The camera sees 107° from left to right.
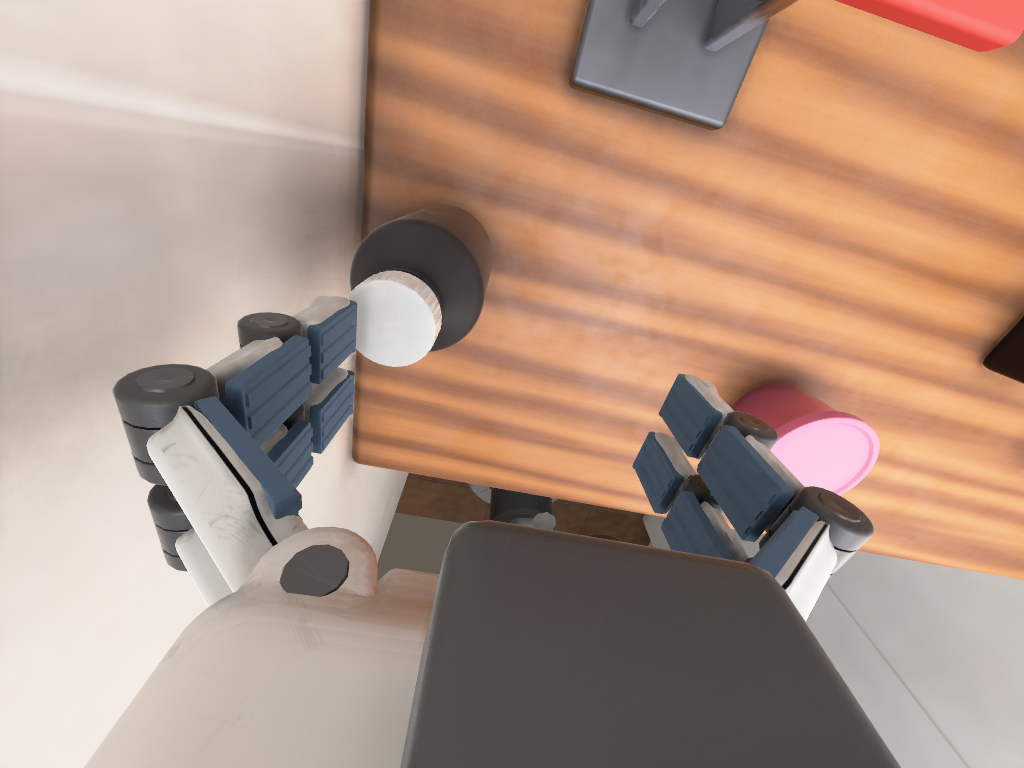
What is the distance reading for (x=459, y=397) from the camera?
355 mm

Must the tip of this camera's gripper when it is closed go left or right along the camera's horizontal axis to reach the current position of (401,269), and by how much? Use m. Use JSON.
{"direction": "left", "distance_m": 0.046}

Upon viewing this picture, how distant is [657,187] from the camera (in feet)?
0.887

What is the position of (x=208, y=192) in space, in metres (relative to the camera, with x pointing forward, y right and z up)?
(0.137, -0.110, 0.069)

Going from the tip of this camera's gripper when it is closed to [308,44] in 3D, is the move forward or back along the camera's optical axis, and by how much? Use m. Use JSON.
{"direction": "forward", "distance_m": 0.028}

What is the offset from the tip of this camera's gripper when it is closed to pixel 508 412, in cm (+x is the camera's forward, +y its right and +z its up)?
(21.4, -0.3, -2.4)

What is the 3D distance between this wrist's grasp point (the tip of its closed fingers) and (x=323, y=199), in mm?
174

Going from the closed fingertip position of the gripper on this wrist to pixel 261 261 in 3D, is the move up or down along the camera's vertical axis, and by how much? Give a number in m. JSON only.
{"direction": "up", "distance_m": 0.060}

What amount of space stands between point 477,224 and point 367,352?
14.5 cm

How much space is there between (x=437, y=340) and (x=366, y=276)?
4.5 centimetres

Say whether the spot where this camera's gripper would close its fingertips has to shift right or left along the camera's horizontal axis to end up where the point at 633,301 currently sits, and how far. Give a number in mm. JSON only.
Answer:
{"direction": "right", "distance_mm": 100}

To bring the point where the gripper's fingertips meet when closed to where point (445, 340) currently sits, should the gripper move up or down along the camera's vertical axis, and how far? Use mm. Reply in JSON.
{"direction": "up", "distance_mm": 26}

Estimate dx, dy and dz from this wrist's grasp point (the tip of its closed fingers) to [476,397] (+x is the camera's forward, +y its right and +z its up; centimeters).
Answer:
(20.5, -3.3, -0.9)

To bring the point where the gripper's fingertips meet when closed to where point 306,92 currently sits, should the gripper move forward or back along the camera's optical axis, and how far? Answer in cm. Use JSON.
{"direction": "forward", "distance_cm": 3.4}

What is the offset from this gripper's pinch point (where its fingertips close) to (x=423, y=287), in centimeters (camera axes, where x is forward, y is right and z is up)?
(0.6, -3.6, 4.3)

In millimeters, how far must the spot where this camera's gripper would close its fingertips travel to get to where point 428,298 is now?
51

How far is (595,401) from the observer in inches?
14.06

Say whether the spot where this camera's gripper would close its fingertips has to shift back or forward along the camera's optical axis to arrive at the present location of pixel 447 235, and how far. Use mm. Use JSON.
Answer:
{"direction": "forward", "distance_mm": 32}

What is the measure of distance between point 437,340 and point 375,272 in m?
0.044

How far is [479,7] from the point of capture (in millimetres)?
225
